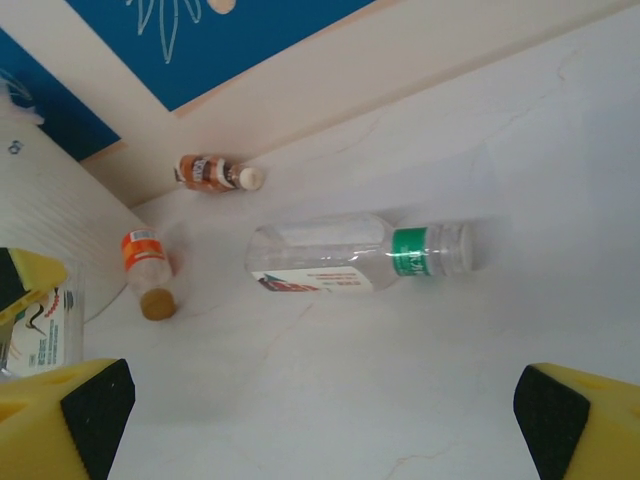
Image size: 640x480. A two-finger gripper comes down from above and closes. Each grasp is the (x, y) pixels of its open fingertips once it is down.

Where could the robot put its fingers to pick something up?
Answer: [[156, 334], [172, 284]]

